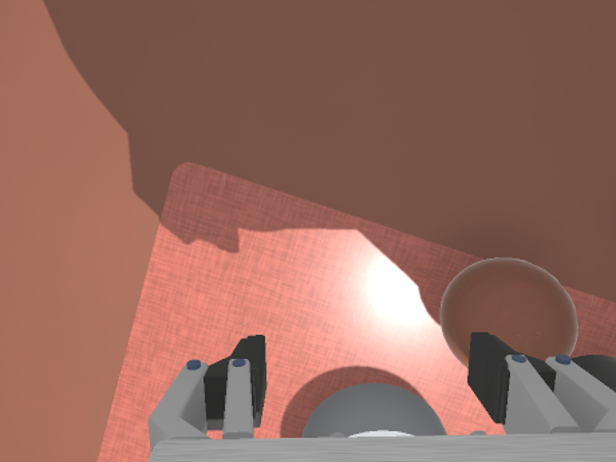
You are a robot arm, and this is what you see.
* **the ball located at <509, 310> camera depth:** 19.1 cm
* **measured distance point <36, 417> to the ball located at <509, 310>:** 31.1 cm
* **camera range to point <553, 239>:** 24.5 cm
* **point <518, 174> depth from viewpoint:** 24.0 cm
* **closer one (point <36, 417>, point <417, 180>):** point <417, 180>
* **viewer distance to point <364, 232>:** 24.9 cm
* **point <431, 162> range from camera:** 24.1 cm
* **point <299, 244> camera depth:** 25.3 cm
